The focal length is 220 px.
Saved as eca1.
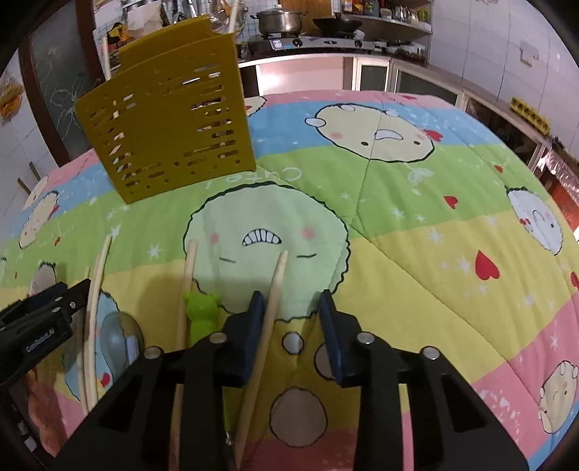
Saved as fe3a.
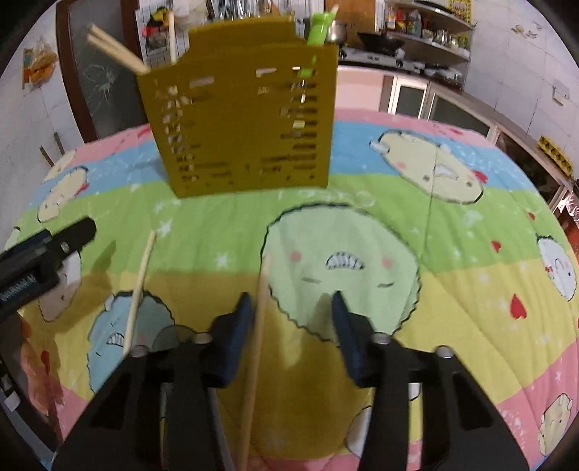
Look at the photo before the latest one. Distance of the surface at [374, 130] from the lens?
It's roughly 22.8 centimetres from the lens.

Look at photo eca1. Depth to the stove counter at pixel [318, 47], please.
Its depth is about 86.9 centimetres.

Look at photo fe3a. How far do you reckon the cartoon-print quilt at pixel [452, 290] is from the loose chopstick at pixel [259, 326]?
Estimated: 14.0 centimetres.

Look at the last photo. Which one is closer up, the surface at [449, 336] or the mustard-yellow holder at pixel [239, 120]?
The surface at [449, 336] is closer.

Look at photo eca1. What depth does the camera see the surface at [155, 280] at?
Estimated at 13.3 centimetres.

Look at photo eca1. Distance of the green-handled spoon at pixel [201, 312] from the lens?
11.1 centimetres from the camera.

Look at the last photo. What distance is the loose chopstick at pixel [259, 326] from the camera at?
I'd say 12.4 centimetres.

